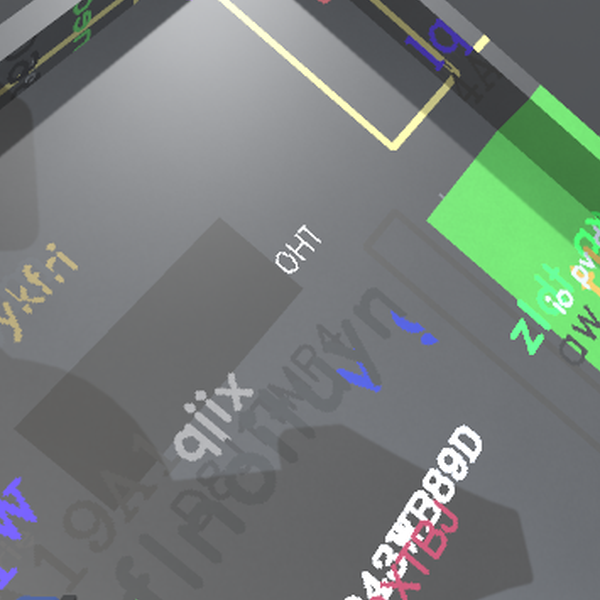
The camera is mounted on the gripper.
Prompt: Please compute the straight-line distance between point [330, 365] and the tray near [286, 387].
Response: 9 mm

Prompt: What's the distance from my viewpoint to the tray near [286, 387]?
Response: 127 mm

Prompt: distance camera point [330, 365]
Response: 130 mm

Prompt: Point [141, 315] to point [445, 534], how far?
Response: 65 mm

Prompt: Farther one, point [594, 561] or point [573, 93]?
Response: Point [573, 93]

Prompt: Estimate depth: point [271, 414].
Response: 124 mm

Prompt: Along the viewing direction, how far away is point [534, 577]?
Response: 129 mm

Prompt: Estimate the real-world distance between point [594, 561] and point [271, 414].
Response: 67 mm

